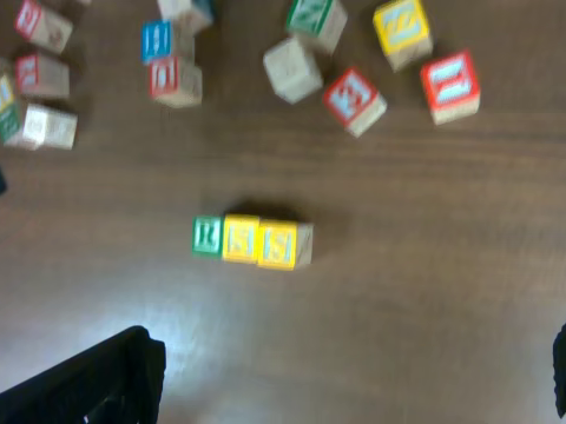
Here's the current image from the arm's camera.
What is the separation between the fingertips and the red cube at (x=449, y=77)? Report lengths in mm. 200 mm
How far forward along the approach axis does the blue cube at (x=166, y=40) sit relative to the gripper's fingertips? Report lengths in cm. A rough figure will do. 27 cm
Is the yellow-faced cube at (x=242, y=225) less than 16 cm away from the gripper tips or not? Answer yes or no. no
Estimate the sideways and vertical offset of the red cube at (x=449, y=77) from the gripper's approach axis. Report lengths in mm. 68 mm right / 48 mm up
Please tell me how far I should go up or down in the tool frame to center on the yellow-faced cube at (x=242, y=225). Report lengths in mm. 57 mm down
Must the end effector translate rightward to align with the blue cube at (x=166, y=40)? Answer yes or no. no
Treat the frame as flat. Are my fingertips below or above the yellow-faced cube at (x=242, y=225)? below
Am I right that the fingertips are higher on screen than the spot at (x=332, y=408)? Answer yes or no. yes
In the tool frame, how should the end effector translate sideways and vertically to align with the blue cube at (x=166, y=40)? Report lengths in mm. 145 mm left / 69 mm up
